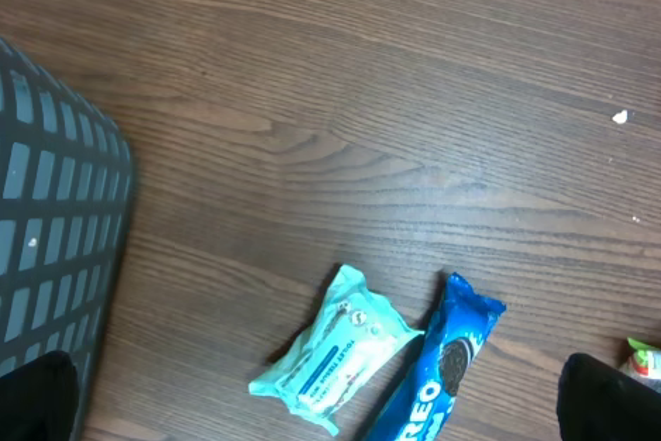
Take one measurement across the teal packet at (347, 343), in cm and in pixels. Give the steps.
Real size ≈ 11.6 cm
Edge pixels: (293, 413), (384, 297)
Apparent size = √((384 - 293)² + (413 - 297)²) = 147 px
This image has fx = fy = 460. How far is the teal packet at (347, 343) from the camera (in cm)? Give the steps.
Depth = focal length · real size / apparent size = 460 · 11.6 / 147 = 36.3 cm
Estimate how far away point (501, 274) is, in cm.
38.6
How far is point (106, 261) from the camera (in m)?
0.34
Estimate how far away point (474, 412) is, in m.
0.39
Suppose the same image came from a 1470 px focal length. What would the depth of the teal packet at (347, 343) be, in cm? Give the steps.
Depth = focal length · real size / apparent size = 1470 · 11.6 / 147 = 116.0 cm
